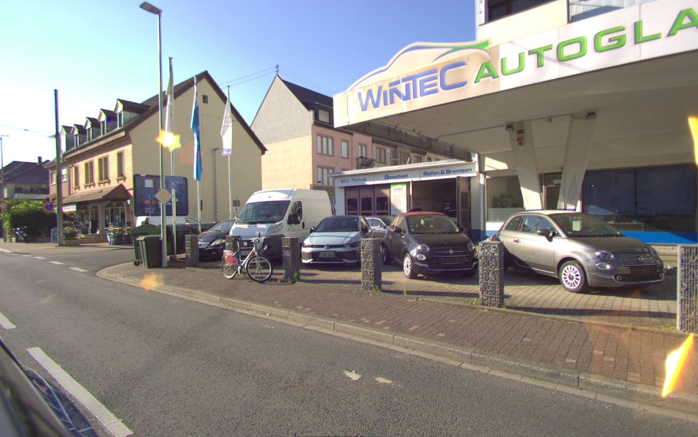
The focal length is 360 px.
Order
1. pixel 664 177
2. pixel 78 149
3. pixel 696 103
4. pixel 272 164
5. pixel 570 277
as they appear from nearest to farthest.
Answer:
pixel 570 277, pixel 696 103, pixel 664 177, pixel 78 149, pixel 272 164

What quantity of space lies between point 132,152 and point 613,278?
90.1ft

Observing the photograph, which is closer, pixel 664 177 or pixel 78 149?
pixel 664 177

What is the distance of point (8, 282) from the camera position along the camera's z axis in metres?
10.0

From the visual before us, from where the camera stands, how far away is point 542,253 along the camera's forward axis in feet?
24.5

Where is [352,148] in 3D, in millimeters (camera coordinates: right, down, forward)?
(1035, -8159, 44135)

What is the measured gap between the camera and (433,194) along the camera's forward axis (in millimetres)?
23238

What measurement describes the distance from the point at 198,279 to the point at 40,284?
173 inches

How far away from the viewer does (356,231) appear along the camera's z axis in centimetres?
1069

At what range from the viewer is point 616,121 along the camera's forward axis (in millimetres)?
10598

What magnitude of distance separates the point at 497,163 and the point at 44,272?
17764 millimetres

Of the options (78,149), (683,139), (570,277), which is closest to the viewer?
(570,277)

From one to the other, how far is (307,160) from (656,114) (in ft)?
105

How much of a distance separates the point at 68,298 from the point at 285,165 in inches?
1361

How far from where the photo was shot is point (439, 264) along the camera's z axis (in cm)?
782

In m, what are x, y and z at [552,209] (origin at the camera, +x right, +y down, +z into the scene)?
(4.46, -0.16, 7.77)

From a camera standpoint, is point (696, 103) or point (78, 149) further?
point (78, 149)

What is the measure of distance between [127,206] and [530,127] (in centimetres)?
2565

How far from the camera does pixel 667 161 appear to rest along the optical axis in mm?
12742

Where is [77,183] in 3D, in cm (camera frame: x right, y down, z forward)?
(-2452, -299, 3341)

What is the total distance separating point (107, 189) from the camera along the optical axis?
27010 millimetres

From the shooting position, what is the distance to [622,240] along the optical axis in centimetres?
646

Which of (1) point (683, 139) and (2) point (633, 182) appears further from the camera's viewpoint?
(2) point (633, 182)
